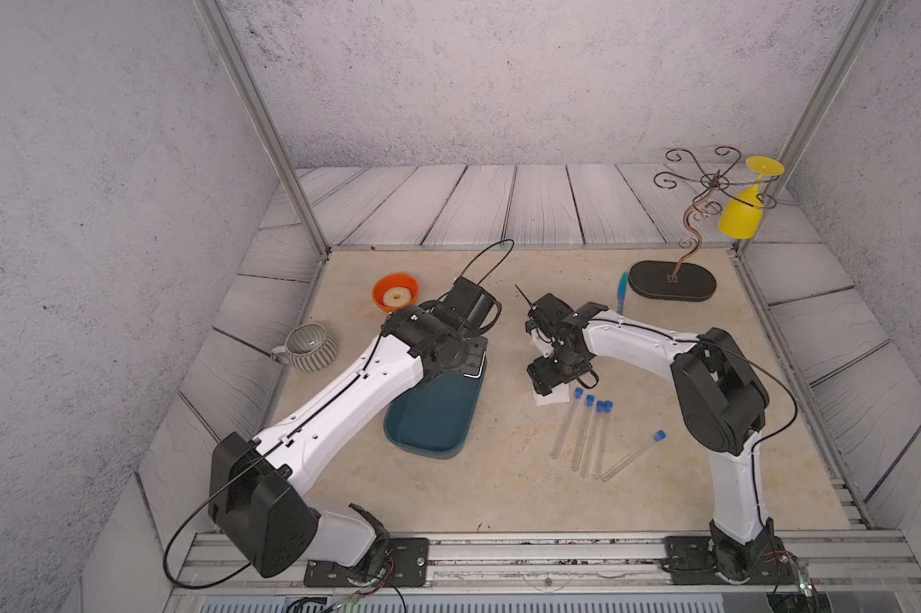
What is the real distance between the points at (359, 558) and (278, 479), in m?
0.311
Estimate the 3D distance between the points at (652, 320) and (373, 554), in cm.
77.5
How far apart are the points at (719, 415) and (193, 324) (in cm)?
82.9
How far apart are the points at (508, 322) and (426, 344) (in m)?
0.565
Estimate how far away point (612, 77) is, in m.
0.920
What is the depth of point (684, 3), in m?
0.821
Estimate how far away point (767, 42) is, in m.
0.871
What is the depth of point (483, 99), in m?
0.960
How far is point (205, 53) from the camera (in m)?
0.813
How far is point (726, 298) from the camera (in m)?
1.125
